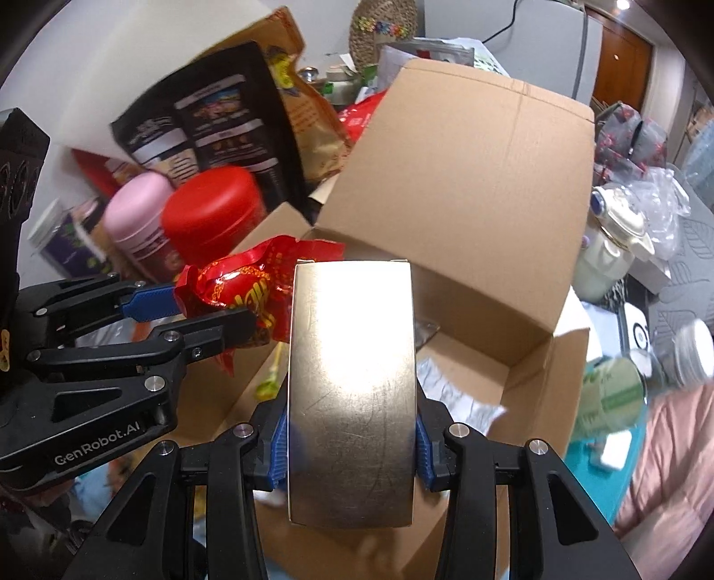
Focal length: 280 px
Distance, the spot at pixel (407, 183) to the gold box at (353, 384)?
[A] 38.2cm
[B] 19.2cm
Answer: [B]
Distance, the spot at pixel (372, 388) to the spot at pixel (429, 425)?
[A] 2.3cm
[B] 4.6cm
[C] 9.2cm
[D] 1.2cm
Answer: [A]
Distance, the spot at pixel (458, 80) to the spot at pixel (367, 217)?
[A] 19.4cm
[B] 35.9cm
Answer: [A]
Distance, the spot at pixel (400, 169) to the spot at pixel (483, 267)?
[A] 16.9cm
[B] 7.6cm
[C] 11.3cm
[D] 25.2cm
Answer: [C]
